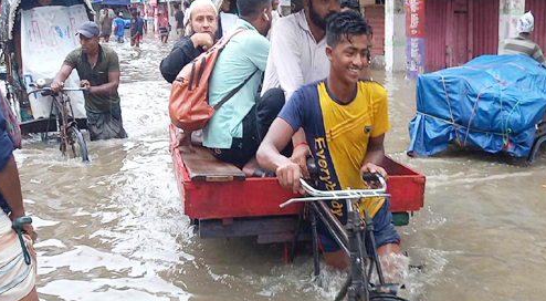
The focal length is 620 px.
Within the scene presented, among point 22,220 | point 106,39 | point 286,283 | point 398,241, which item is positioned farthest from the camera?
point 106,39

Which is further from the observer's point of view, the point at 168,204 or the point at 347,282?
the point at 168,204

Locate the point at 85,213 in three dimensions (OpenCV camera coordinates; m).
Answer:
(-1.74, 0.58, 5.96)

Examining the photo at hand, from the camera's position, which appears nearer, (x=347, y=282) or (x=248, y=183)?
(x=347, y=282)

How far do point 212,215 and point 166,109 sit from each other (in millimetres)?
8148

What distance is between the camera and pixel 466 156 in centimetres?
744

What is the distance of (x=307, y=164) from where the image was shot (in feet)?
10.8

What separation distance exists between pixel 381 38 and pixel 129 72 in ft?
24.7

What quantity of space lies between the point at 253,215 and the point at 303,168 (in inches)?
33.3

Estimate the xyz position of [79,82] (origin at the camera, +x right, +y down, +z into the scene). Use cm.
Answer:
(-254, -90, 833)

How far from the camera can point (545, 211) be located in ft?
17.8

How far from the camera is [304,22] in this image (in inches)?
159

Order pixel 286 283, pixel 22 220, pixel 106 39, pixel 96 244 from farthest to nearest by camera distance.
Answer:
pixel 106 39, pixel 96 244, pixel 286 283, pixel 22 220

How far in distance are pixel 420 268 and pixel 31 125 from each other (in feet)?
20.0

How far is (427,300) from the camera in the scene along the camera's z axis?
3.86m

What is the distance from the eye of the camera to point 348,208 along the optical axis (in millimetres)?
2803

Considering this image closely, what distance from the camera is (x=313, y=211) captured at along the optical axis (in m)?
3.58

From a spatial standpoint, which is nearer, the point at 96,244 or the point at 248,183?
the point at 248,183

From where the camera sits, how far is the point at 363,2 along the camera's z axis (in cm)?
1857

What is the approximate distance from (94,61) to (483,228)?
5.31m

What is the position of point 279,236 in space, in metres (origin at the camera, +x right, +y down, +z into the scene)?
(0.04, 0.56, 4.12)

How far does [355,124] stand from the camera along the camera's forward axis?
134 inches

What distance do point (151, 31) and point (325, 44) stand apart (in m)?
41.7
